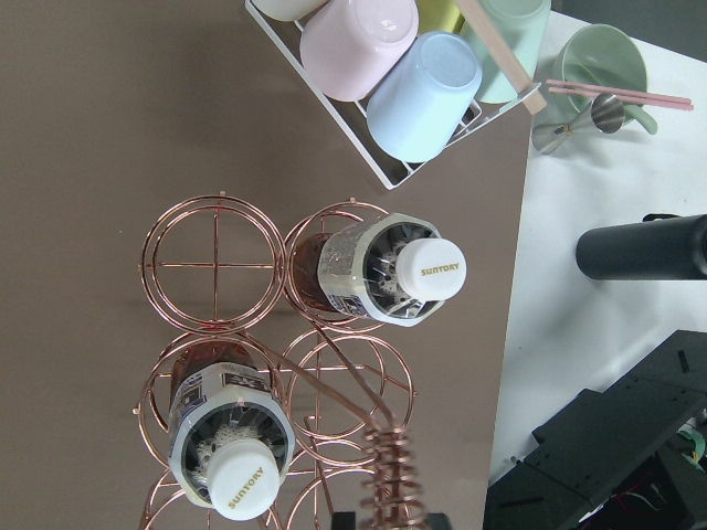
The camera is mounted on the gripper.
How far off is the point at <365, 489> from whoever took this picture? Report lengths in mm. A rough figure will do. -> 506
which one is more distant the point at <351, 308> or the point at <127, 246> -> point at <127, 246>
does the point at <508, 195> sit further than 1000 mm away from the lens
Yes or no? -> no
